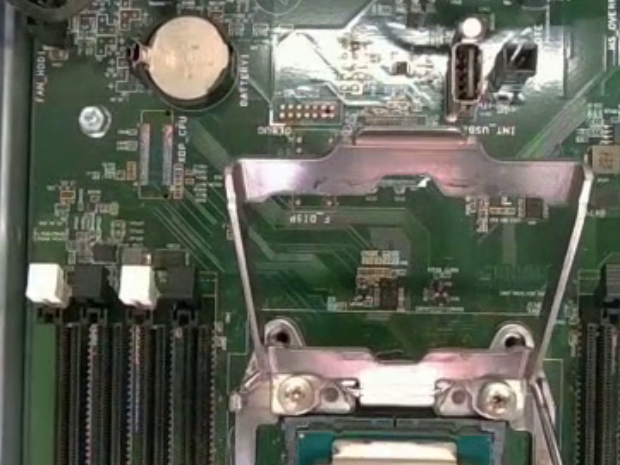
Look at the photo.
How far away from the viewer does the spot at pixel (603,440) sit?
Answer: 15 cm
What's the range from the camera to the spot at pixel (334,385)?
Answer: 16 cm
In this picture, how far from the camera is the round silver battery at (186,55)?
Answer: 17 cm
What's the depth to the spot at pixel (169,108)?
Answer: 17 cm
How far back from the lens is the spot at pixel (208,126)?
Answer: 17 cm
